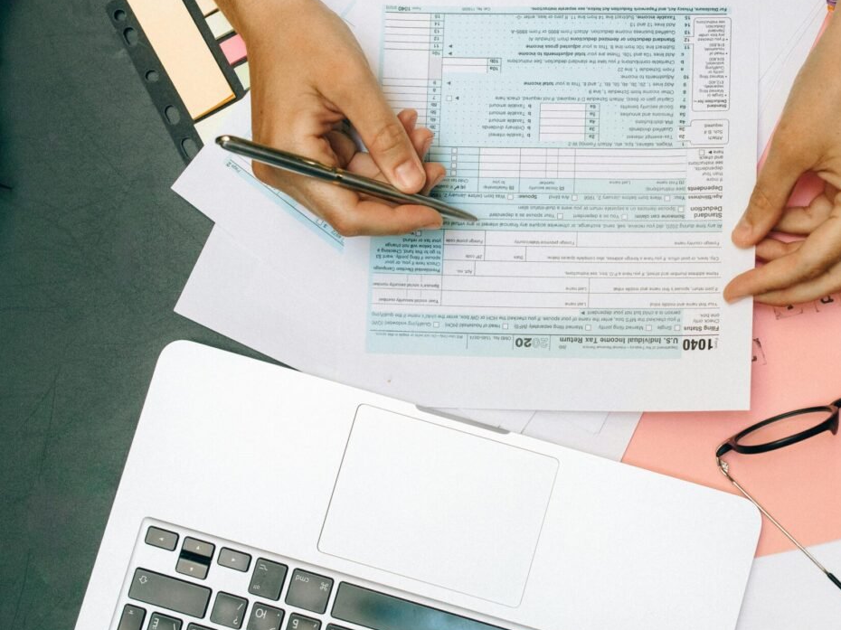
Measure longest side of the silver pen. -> 0.128 m
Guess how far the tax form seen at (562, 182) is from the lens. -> 0.662 m
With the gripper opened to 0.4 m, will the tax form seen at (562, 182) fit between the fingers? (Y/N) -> Y
